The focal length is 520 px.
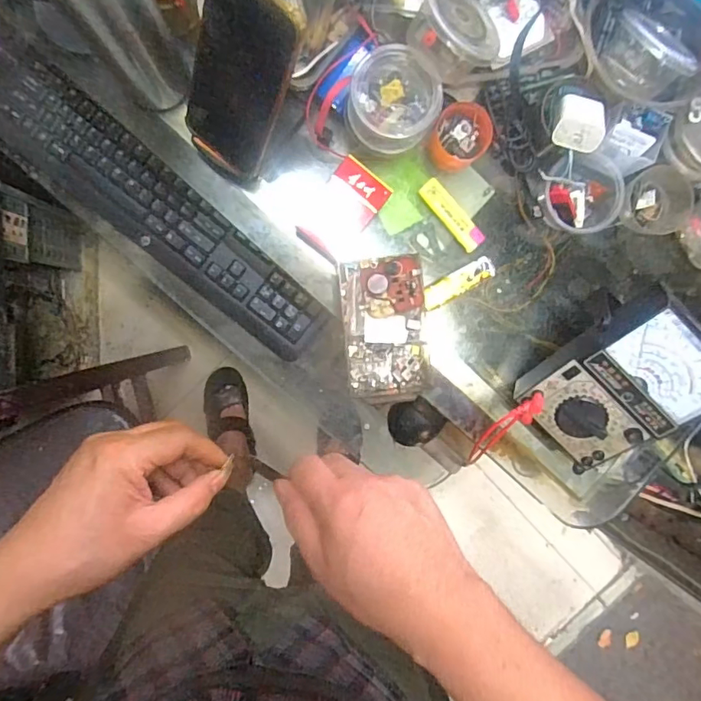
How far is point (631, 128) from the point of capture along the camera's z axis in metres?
0.496

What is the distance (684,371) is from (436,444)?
0.994 feet

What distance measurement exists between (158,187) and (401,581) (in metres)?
0.518

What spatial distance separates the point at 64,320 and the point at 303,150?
1.027 metres

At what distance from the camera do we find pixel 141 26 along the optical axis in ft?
1.290

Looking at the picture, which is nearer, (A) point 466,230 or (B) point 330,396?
(A) point 466,230

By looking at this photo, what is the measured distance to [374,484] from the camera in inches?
13.68

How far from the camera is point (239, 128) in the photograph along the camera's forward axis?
46.6 cm

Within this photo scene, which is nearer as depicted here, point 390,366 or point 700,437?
point 390,366

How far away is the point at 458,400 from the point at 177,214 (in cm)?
39.4

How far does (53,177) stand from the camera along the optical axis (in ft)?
2.042

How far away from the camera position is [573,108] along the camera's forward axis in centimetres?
47.7

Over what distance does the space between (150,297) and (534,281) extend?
1.039 meters

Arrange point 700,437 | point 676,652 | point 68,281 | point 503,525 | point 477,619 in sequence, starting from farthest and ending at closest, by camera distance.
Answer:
point 676,652 > point 503,525 > point 68,281 > point 700,437 > point 477,619

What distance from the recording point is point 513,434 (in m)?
0.566

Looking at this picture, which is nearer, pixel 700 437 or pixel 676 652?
pixel 700 437

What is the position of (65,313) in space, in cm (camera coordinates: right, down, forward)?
(-71.7, -9.3, 129.7)

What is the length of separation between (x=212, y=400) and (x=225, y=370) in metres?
0.085

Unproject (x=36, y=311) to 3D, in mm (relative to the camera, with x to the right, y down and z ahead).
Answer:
(-771, -97, 1266)

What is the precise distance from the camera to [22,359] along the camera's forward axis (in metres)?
1.259

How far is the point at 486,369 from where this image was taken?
1.869 ft

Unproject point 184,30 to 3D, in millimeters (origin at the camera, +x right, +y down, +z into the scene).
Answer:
(-150, -289, 466)

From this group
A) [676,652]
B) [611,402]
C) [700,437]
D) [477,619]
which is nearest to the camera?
[477,619]
